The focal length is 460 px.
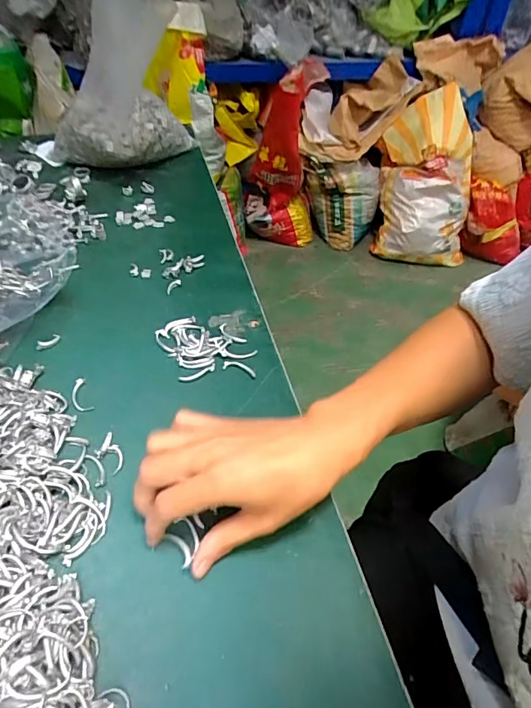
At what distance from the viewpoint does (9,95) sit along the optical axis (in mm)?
1221

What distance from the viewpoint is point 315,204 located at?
1806 millimetres

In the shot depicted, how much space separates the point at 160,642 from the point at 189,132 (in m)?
0.620

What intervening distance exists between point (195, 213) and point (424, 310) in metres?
1.282

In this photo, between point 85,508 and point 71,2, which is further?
point 71,2

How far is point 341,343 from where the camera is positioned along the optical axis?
4.836ft

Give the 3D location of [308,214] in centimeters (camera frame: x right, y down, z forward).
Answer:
(17.3, -55.8, 182.4)

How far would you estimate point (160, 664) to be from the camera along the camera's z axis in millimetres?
246

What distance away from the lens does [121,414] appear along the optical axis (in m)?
0.352

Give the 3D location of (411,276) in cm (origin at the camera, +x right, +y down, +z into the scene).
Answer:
(56.0, -30.0, 175.7)

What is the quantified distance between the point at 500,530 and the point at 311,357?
3.844 ft

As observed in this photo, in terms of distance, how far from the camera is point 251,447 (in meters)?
0.267

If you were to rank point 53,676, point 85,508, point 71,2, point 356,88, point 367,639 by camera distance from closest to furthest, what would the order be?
point 53,676, point 367,639, point 85,508, point 71,2, point 356,88

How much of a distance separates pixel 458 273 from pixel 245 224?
2.790 feet

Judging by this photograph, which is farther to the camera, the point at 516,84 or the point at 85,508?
the point at 516,84

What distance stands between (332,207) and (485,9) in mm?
896

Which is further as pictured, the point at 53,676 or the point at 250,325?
the point at 250,325

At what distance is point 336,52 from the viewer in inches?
66.47

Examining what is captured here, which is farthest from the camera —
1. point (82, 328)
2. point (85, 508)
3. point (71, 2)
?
point (71, 2)

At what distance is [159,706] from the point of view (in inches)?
9.21

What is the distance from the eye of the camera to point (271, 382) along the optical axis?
1.247ft

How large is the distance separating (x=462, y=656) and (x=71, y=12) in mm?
1740

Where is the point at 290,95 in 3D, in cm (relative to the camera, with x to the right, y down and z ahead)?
(8.1, -83.1, 146.8)
